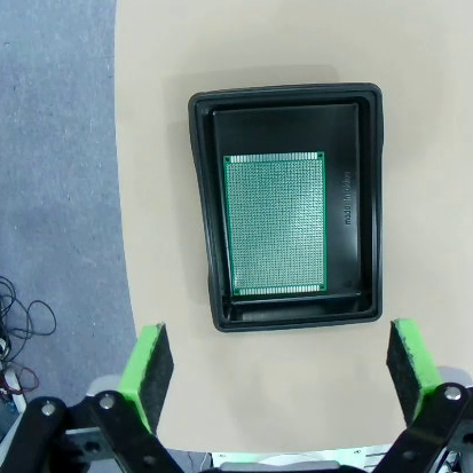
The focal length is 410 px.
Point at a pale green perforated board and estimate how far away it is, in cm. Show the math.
Position in the image: (275, 191)
Endpoints: (273, 155), (279, 293)
Span in the image = sqrt((279 - 273)**2 + (293 - 155)**2) = 138 px
True span ~ 11.7 cm
Depth = focal length * true span / span in the image = 410 * 11.7 / 138 = 34.8 cm
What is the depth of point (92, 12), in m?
1.061
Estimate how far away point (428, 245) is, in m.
0.346
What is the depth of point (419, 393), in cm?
9.8
